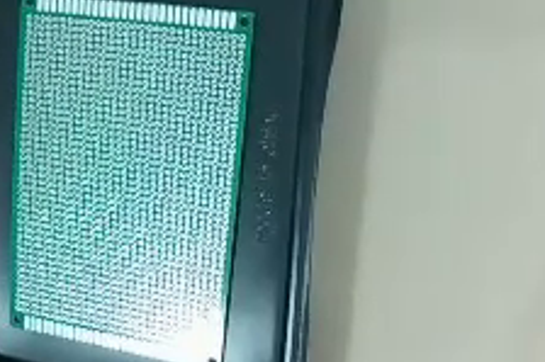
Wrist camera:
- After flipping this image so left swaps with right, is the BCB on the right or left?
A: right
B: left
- A
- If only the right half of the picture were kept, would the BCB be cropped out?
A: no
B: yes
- B
